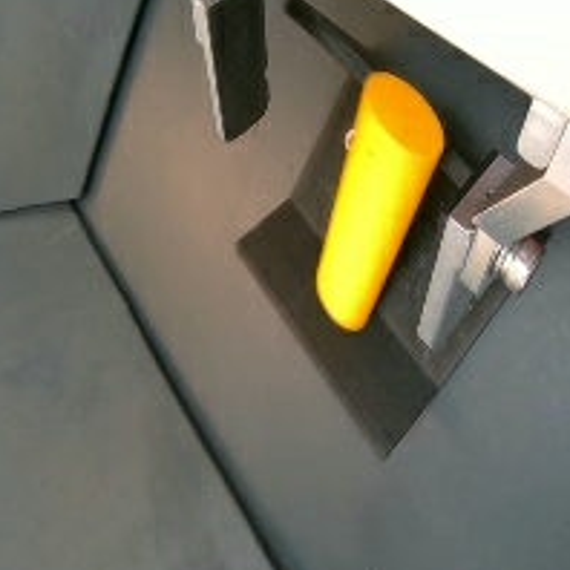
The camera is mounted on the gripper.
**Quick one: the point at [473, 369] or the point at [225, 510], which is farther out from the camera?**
The point at [225, 510]

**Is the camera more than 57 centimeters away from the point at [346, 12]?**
No

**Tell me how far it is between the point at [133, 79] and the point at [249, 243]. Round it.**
17 centimeters

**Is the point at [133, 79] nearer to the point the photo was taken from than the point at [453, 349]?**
No

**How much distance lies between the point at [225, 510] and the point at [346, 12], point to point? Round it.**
25 centimeters

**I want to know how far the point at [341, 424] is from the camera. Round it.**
27 centimeters

